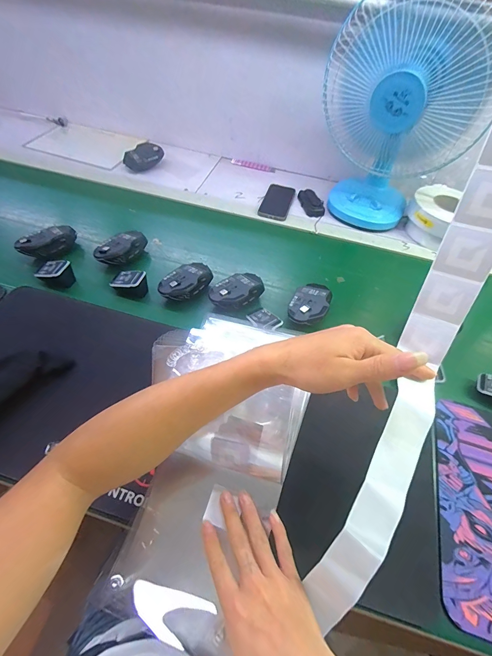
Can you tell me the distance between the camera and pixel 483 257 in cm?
25.4

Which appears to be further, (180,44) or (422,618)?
(180,44)

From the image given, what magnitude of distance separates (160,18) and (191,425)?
105.2 cm

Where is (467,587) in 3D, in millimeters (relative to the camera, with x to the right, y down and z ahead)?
(274, 321, 382)

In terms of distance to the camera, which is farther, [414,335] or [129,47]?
[129,47]

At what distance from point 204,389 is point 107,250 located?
0.49 meters

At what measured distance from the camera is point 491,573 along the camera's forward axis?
0.39 metres

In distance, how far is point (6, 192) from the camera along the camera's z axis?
89.7 cm

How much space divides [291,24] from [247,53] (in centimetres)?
11.9

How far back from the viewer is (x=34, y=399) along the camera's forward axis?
500 millimetres

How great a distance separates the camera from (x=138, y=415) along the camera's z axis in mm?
290

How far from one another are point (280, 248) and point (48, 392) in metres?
0.56

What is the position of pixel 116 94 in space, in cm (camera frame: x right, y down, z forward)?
(-41.5, -74.9, 98.9)

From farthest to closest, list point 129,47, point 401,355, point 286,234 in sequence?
point 129,47
point 286,234
point 401,355

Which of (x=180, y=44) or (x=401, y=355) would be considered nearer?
(x=401, y=355)

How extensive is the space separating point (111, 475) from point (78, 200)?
2.707ft

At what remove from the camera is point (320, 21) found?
70.4 centimetres

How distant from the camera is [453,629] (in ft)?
1.19

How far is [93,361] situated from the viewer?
549 mm

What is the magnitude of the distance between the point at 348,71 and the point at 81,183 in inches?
28.69

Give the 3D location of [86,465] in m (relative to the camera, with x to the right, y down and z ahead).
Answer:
(-0.146, 0.126, 0.283)

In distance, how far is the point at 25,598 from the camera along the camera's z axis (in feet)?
0.78

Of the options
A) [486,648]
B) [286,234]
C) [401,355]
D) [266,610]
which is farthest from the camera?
[286,234]
